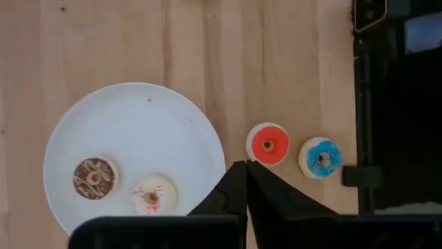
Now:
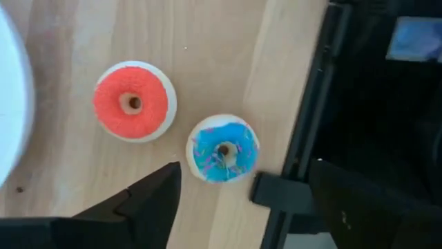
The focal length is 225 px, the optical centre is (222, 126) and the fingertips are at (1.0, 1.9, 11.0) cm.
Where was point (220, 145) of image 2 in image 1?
[319, 155]
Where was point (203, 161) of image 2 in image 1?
[313, 166]
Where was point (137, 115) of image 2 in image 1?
[272, 151]
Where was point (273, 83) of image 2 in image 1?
[336, 111]
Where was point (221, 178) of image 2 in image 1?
[325, 174]
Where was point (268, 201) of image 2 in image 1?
[355, 183]
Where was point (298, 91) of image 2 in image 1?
[352, 112]
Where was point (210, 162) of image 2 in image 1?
[317, 166]
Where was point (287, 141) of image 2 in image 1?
[355, 144]
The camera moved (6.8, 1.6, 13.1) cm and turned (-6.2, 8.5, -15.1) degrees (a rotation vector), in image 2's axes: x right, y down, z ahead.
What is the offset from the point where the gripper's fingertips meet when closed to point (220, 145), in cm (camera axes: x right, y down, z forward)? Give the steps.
Match in image 1: (319, 155)
Lens distortion: small
With the camera's turn undone = (319, 155) rotated by (6.2, -8.5, 15.1) degrees = (274, 148)
Parallax in x = 274 - 220 = 54 px
Pixels from centre = 274 - 222 = 52 px
Depth = (focal length * move right - pixels from centre * move ahead) / parallax = (225 * 6.8 - 52 * 13.1) / 54 = (1530 - 681.2) / 54 = 848.8 / 54 = 15.7 cm
Right of the camera = (x - centre x) * depth / focal length = (220 - 222) * 15.7 / 225 = -0.1 cm
Down from the camera = (y - centre y) * depth / focal length = (145 - 126) * 15.7 / 225 = 1.3 cm
Offset = (right, down, depth) - fingertips = (-0.1, 1.3, 15.7) - (1.0, 1.9, 11.0) = (-1.1, -0.6, 4.7) cm
Between the fingers? no
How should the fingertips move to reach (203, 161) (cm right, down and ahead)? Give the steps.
Match in image 1: (313, 166)
Lens distortion: small
With the camera's turn undone = (313, 166) rotated by (6.2, -8.5, 15.1) degrees = (266, 157)
Parallax in x = 266 - 203 = 63 px
Pixels from centre = 266 - 222 = 44 px
Depth = (focal length * move right - pixels from centre * move ahead) / parallax = (225 * 6.8 - 44 * 13.1) / 63 = (1530 - 576.4) / 63 = 953.6 / 63 = 15.1 cm
Right of the camera = (x - centre x) * depth / focal length = (203 - 222) * 15.1 / 225 = -1.3 cm
Down from the camera = (y - centre y) * depth / focal length = (161 - 126) * 15.1 / 225 = 2.3 cm
Offset = (right, down, depth) - fingertips = (-1.3, 2.3, 15.1) - (1.0, 1.9, 11.0) = (-2.3, 0.4, 4.1) cm
Between the fingers? no
